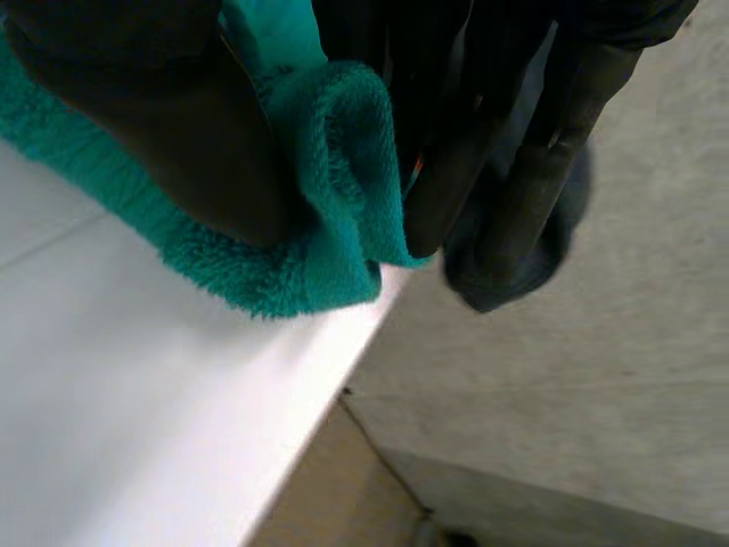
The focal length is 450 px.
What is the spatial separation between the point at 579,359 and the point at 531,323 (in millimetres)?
109

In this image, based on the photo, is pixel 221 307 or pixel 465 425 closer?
pixel 221 307

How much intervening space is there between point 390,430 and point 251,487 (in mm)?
1095

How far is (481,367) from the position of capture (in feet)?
3.05

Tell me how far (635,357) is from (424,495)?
0.83m

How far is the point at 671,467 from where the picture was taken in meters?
0.86

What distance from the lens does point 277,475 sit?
0.657 ft

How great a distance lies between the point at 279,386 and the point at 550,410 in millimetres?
860

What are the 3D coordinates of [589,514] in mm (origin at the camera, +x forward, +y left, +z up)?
(1044, -537, -575)

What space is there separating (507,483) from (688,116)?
924mm

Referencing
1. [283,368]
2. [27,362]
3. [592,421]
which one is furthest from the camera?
[592,421]

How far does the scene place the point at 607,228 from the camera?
65.8 centimetres

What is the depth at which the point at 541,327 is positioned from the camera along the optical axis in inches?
31.76

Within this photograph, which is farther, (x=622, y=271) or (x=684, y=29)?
(x=622, y=271)

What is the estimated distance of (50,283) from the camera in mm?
140

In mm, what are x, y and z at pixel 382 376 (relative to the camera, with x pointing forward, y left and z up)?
(1101, -53, -262)

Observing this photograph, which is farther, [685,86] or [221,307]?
[685,86]

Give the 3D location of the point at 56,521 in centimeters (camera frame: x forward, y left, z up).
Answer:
(13.8, 9.4, -7.8)

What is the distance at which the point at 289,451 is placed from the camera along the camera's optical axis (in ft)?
0.67

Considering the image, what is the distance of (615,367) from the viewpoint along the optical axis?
2.578ft

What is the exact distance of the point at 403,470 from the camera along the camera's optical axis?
1.31 metres

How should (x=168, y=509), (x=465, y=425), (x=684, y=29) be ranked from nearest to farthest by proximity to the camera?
1. (x=168, y=509)
2. (x=684, y=29)
3. (x=465, y=425)

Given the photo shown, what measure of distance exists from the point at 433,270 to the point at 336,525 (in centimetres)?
79.3
